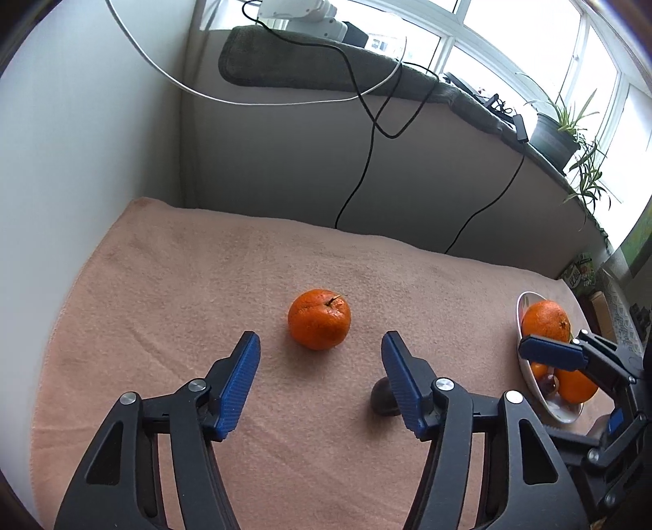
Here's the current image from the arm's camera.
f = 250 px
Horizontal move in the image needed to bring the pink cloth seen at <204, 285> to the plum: right.
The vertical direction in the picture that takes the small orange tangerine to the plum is down.
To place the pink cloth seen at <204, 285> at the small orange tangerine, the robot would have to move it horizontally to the right in the image.
